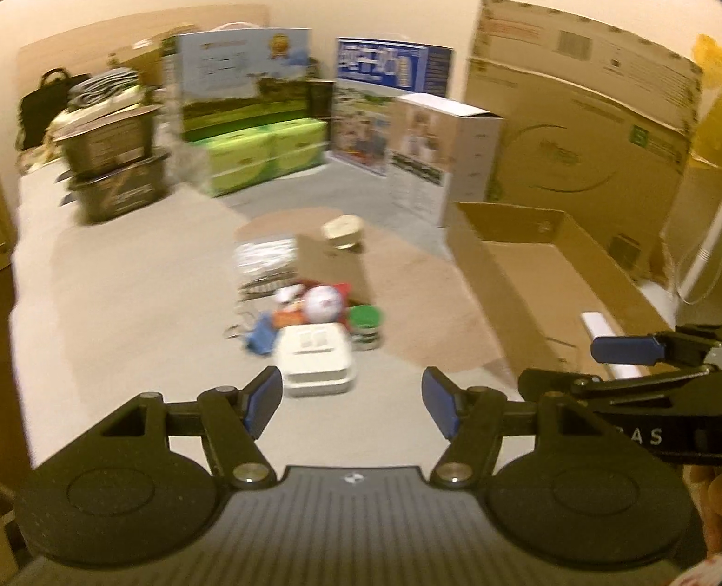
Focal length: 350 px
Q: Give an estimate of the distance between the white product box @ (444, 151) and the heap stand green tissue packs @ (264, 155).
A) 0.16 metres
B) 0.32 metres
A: B
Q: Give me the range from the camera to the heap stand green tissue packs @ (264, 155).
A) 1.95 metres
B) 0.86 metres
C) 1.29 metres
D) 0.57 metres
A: D
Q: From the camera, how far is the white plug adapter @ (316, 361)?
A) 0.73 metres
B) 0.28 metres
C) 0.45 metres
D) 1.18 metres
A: B
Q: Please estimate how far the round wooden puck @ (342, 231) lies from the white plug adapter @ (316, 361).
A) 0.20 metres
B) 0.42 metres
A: A
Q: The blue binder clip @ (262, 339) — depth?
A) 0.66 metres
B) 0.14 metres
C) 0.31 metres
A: C
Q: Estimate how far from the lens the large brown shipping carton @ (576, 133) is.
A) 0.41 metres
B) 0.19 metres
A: A
